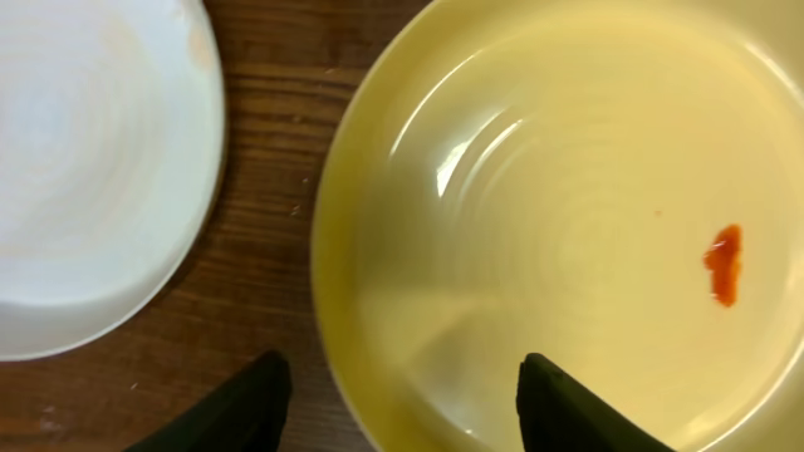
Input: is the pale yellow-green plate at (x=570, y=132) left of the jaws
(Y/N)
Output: N
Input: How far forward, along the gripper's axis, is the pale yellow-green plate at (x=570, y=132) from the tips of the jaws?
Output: 69 mm ahead.
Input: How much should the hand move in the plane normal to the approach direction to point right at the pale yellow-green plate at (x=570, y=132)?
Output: Go 58 mm to the right and 40 mm up.
